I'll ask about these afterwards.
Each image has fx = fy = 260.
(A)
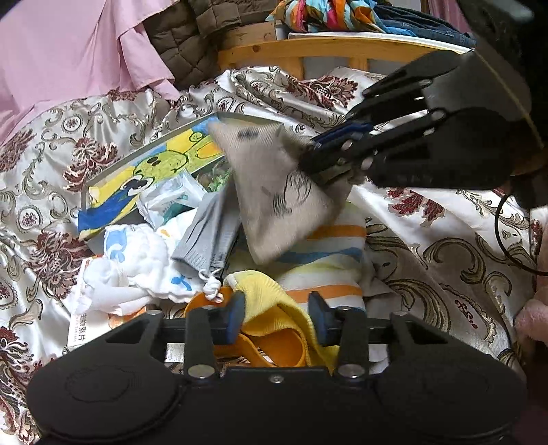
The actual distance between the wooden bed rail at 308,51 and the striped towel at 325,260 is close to 22.8 inches.
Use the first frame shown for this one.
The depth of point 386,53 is 16.4 inches.
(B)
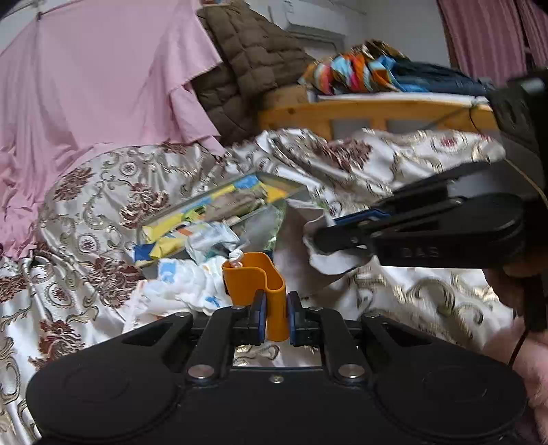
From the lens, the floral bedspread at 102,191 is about 22.4 inches away.
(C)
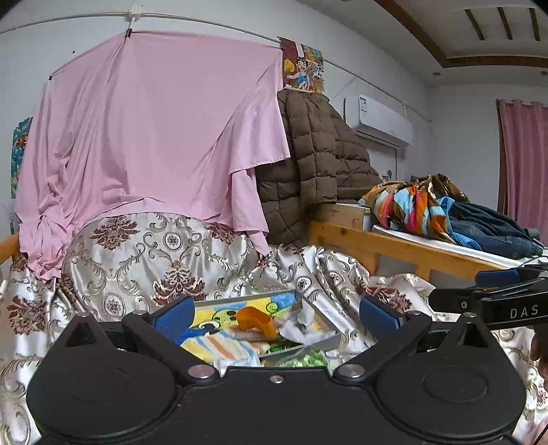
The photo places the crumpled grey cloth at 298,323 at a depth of 19.0 inches.
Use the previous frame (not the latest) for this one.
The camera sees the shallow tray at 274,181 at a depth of 23.6 inches.
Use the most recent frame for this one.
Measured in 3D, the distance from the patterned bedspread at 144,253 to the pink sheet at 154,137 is 23.4 inches.
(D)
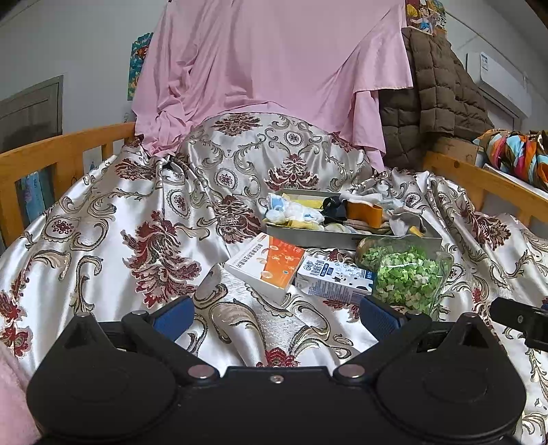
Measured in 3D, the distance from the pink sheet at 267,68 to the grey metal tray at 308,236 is 35.4 inches.
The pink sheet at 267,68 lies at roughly 37.5 inches from the camera.
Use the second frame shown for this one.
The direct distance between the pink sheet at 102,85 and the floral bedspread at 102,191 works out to 24.4 inches.
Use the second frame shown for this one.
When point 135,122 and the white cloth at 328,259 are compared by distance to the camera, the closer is the white cloth at 328,259.
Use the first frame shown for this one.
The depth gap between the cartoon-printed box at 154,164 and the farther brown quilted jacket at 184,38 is 6.5 inches.
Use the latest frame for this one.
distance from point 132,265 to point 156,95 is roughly 40.1 inches
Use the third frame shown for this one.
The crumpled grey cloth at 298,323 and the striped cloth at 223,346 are 6.0 inches apart.
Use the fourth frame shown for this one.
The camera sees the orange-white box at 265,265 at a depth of 11.9 inches.
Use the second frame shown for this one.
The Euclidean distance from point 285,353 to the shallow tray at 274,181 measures 17.8 inches.
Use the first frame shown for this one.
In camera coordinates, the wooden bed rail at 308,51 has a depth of 20.3 inches.
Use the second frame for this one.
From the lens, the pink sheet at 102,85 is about 29.8 inches away.
